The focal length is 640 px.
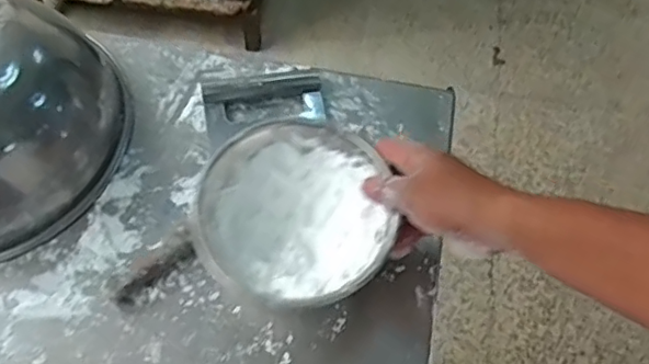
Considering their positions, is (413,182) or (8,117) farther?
(8,117)

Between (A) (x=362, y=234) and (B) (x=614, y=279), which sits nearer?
(B) (x=614, y=279)

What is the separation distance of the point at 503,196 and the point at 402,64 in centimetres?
145.2

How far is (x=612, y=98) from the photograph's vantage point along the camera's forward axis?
6.041 ft

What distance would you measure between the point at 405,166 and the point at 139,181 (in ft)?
0.881

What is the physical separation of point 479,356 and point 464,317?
0.305ft

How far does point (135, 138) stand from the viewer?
2.178 feet

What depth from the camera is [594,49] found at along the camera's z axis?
1899mm

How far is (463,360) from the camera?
1.445m

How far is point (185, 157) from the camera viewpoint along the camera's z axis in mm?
650

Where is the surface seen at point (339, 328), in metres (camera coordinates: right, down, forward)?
(0.013, 0.130, 0.571)

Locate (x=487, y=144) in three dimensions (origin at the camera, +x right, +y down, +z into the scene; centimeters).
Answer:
(44.7, -10.4, 176.0)

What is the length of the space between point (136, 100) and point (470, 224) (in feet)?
1.299

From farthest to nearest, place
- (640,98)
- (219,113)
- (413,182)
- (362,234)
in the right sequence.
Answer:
(640,98) > (219,113) > (362,234) > (413,182)

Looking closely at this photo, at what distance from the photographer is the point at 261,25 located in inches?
72.49

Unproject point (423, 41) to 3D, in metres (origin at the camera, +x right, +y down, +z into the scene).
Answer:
(0.295, -0.419, 1.909)

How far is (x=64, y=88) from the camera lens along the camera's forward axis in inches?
25.34

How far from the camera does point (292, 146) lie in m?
0.597

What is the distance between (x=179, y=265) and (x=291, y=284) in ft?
0.379

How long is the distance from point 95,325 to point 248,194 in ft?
0.575

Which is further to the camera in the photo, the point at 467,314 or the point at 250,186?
the point at 467,314

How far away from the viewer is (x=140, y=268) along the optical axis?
1.867 feet

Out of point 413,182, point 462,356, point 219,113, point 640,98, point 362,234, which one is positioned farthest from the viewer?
point 640,98
